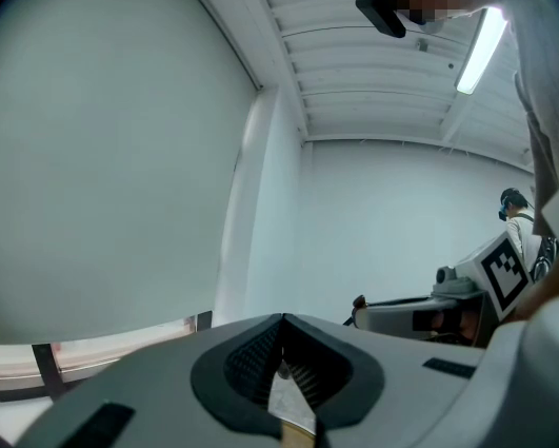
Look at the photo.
Depth estimate for the surface at (426, 183), please. Answer in a sentence.
Answer: From where the picture was taken, the surface at (426, 183) is about 160.1 cm away.
Looking at this photo, what's the depth of the surface at (311, 227)? Answer in a sentence.
Answer: Along the camera's viewing axis, the surface at (311, 227) is 192.1 cm out.
Compute the depth of the surface at (259, 147) in camera coordinates. Answer in a sentence.
Answer: The estimated depth of the surface at (259, 147) from the camera is 111.9 cm.
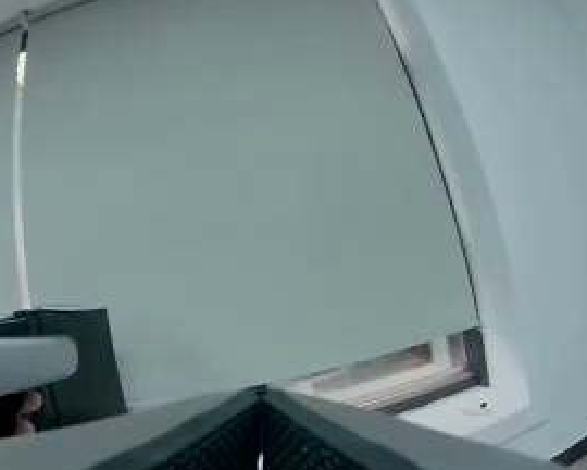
Depth estimate for the surface at (264, 227), please. Answer in a sentence.
Answer: From where the picture was taken, the surface at (264, 227) is about 117.1 cm away.
Looking at this photo, what's the depth of the surface at (557, 155)? Answer in a sentence.
Answer: Along the camera's viewing axis, the surface at (557, 155) is 111.6 cm out.
Compute the depth of the surface at (422, 70) in camera coordinates. Answer in a sentence.
Answer: The estimated depth of the surface at (422, 70) from the camera is 125.1 cm.
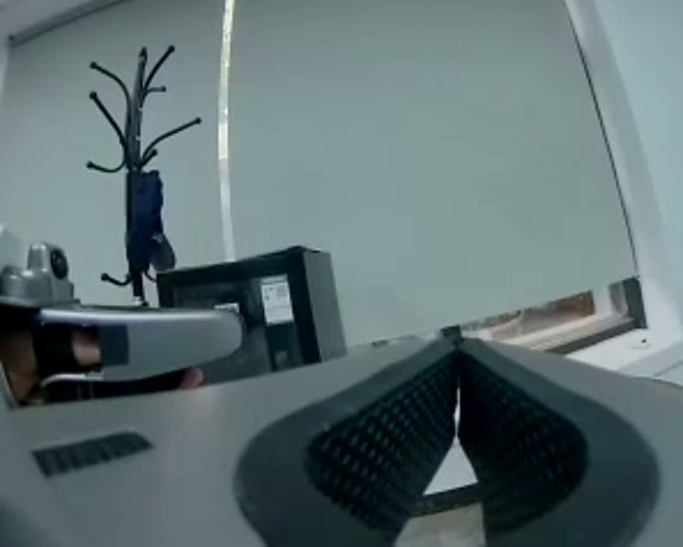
Depth estimate for the surface at (635, 145), please. Answer in a sentence.
Answer: From where the picture was taken, the surface at (635, 145) is about 103.0 cm away.
Looking at this photo, what's the depth of the surface at (412, 187)? Answer in a sentence.
Answer: Along the camera's viewing axis, the surface at (412, 187) is 136.3 cm out.
Compute the depth of the surface at (228, 49) in camera coordinates. Answer in a sentence.
Answer: The estimated depth of the surface at (228, 49) from the camera is 148.2 cm.
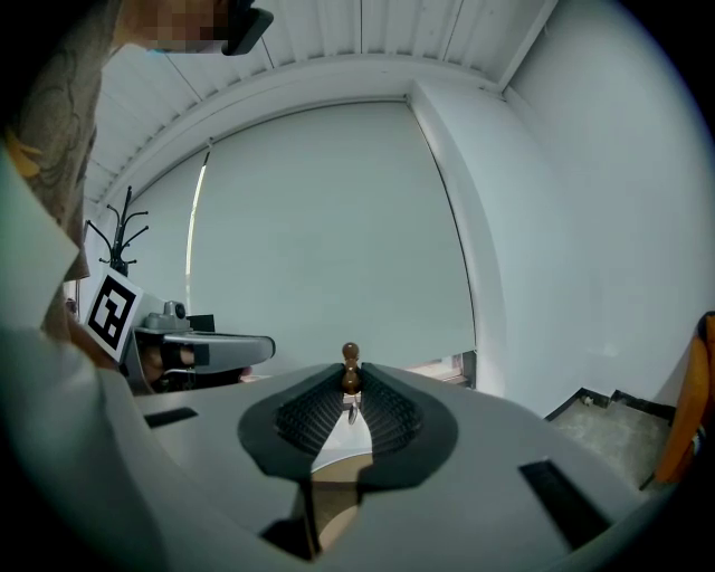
Depth estimate for the surface at (253, 330), please. Answer in a sentence.
Answer: From where the picture was taken, the surface at (253, 330) is about 81.6 cm away.
Looking at this photo, what's the depth of the surface at (308, 253)? Answer in a sentence.
Answer: Along the camera's viewing axis, the surface at (308, 253) is 84.2 cm out.
Compute the depth of the surface at (372, 203) in camera coordinates. Answer in a sentence.
Answer: The estimated depth of the surface at (372, 203) from the camera is 85.9 cm.
